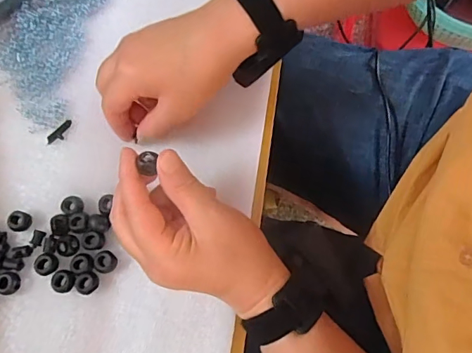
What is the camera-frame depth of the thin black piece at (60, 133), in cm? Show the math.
Edge pixels: (47, 143), (72, 121)
True span across the line of sight ≈ 3.0 cm
Apparent span = √((72 - 47)² + (143 - 121)²) = 33 px
Focal length ≈ 450 px
Depth = focal length × true span / apparent span = 450 × 3.0 / 33 = 40.9 cm
